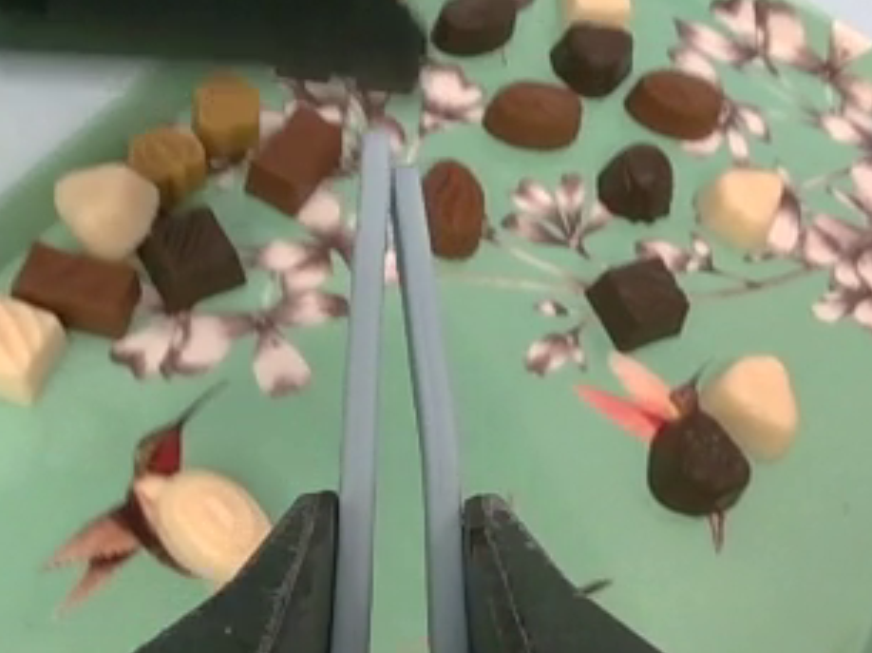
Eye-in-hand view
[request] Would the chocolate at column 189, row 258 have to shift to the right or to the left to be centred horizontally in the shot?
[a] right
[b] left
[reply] [a]
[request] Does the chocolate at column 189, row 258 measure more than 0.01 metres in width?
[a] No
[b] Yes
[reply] [b]
